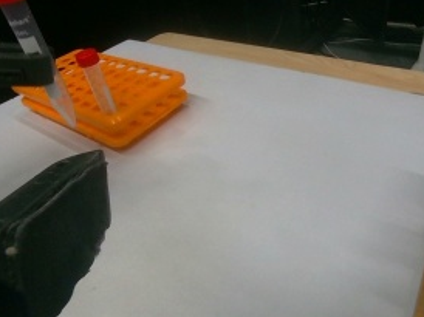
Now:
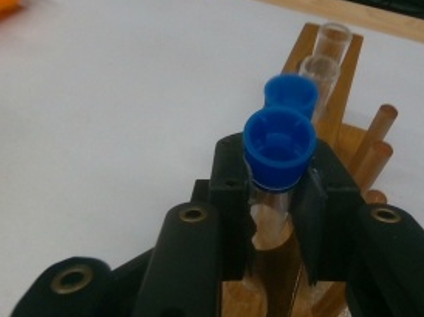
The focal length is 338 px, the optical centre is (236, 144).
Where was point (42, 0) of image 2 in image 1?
[197, 98]
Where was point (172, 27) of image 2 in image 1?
[309, 117]
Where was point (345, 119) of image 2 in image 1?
out of view
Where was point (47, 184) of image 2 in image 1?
[228, 265]
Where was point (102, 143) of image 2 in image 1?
[268, 228]
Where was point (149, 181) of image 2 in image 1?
[315, 268]
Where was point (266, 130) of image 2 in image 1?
moved
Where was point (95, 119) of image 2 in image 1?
[257, 206]
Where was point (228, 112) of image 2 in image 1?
[377, 201]
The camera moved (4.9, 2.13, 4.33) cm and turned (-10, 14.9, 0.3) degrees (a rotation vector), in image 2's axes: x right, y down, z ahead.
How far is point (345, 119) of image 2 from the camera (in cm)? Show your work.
Same point in image 1: out of view, so can't triangulate
Estimated depth ≈ 26.9 cm
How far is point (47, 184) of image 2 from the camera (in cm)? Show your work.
Same point in image 1: (228, 265)
Lens distortion: small
Without the rotation = (228, 265) rotated by (10, -14.9, -0.3) degrees = (140, 205)
Parallax in x = 140 - 47 = 93 px
Pixels from centre = 140 - 236 = -96 px
Depth = (focal length × move right - pixels from centre × move ahead) / parallax = (338 × 4.9 - (-96) × 4.33) / 93 = (1656.2 - (-415.68)) / 93 = 2071.88 / 93 = 22.3 cm
